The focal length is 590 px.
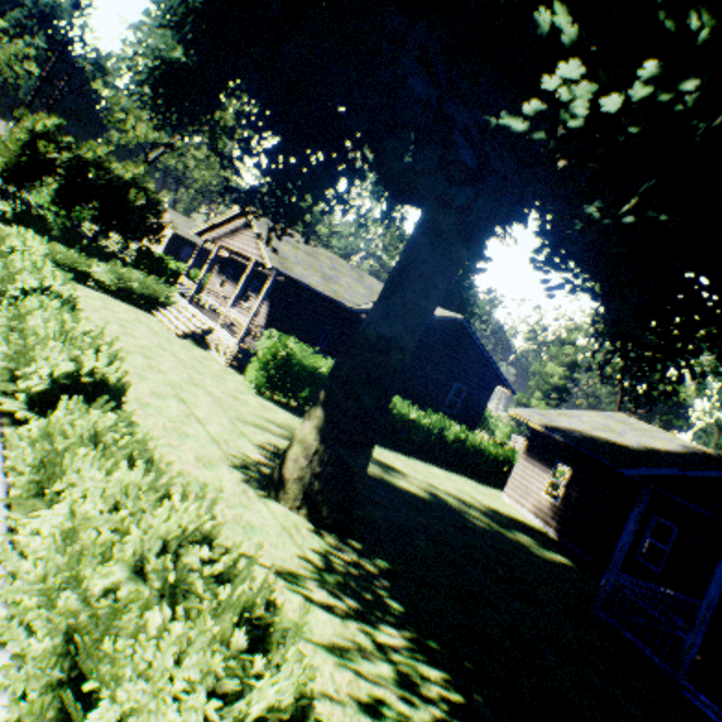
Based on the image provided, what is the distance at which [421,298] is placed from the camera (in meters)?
12.3

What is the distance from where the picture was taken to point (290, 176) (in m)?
12.6

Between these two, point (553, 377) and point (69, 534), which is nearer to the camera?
point (69, 534)

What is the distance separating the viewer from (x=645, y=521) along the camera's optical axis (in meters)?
20.1

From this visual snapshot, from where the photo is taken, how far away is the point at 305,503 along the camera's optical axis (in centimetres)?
1230

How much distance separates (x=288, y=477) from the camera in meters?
12.5

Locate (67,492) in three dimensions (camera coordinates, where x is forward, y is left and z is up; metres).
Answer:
(7.50, 3.32, -1.44)

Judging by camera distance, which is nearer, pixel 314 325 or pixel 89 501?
pixel 89 501

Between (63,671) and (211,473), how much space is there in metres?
7.00

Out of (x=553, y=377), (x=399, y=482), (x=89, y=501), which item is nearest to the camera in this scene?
(x=89, y=501)

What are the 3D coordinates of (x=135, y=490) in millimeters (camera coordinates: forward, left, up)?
(6209, 2126, -1199)

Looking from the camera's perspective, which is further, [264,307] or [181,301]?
[264,307]

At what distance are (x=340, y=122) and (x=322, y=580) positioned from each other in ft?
26.2

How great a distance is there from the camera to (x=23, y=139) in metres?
36.9

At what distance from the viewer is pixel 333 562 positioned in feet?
35.6

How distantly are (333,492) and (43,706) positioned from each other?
25.6 feet

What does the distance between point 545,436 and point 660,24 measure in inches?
800

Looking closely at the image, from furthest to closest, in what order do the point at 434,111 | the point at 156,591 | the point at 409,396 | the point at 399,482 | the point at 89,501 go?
the point at 409,396
the point at 399,482
the point at 434,111
the point at 89,501
the point at 156,591

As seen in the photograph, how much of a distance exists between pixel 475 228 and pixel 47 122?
34179 millimetres

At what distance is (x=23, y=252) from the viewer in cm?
2218

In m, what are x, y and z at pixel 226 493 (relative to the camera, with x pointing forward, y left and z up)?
(11.60, 2.39, -2.36)

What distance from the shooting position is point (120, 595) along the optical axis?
4.96 metres

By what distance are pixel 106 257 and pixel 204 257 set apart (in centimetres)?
3365
